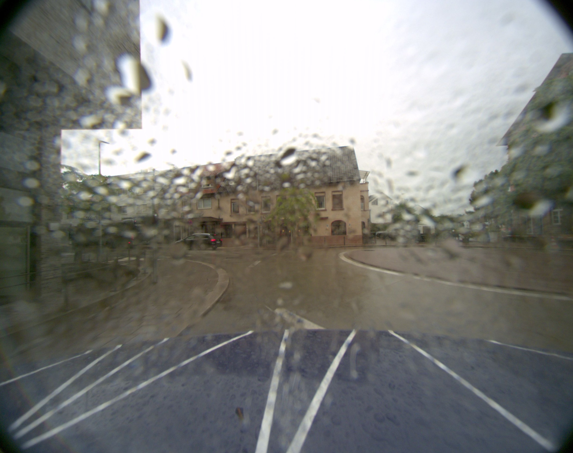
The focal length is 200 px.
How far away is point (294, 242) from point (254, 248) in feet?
12.8

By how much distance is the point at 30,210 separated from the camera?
6.71m

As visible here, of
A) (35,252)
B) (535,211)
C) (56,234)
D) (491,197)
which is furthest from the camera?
(491,197)

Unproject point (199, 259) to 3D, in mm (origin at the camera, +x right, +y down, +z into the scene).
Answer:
(-5234, 1827, 11908)

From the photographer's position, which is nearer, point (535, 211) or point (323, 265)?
point (323, 265)

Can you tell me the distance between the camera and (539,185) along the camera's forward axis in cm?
1396

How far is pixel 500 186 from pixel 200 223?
101 ft

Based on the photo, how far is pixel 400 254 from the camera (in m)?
11.1

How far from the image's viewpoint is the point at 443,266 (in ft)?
25.1

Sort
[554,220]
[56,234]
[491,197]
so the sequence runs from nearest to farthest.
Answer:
[56,234] → [554,220] → [491,197]

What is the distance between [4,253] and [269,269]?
354 inches

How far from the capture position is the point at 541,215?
2125 centimetres

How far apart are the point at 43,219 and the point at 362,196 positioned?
84.1 ft

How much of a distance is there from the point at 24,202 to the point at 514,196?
2988cm

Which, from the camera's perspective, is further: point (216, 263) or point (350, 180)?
point (350, 180)

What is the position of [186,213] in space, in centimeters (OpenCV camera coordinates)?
(-1300, -203, 2597)

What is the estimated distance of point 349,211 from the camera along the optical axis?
21.1 metres

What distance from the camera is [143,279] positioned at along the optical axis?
5.94m

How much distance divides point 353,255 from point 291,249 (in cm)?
652

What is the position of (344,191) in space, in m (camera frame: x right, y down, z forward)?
(5.94, -3.90, 21.21)

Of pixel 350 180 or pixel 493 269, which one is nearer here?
pixel 493 269

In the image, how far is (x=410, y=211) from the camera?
52179mm

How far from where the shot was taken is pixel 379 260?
9.06 metres
